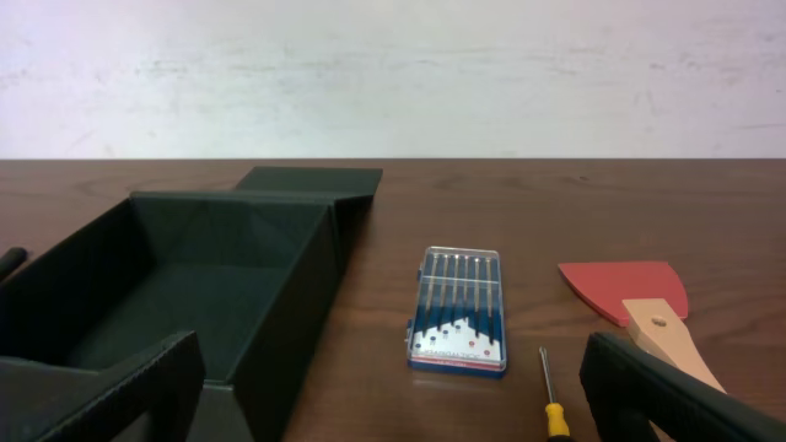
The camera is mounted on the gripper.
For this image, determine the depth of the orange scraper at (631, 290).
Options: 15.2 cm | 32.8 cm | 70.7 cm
32.8 cm
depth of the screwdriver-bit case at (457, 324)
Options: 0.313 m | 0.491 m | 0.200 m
0.313 m
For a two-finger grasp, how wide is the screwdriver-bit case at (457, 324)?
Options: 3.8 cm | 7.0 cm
7.0 cm
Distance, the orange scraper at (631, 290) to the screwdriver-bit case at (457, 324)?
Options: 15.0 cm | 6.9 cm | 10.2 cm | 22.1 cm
15.0 cm
